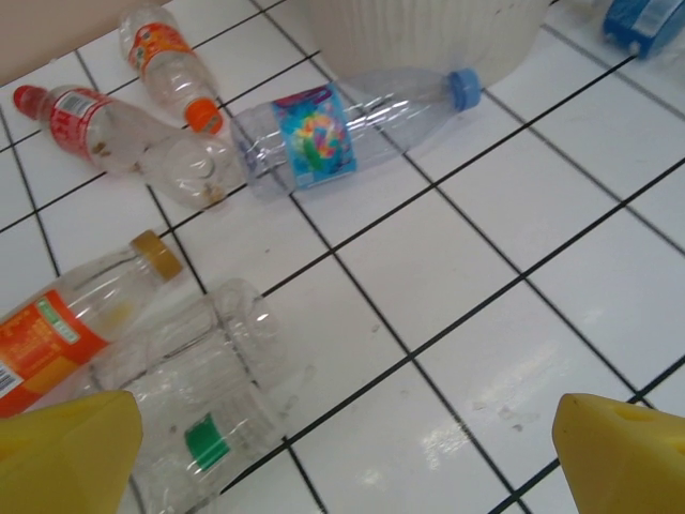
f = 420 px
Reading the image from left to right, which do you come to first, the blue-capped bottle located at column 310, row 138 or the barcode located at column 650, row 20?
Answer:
The blue-capped bottle.
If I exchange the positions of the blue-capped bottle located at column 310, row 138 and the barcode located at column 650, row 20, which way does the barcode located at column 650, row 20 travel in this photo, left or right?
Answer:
Left.
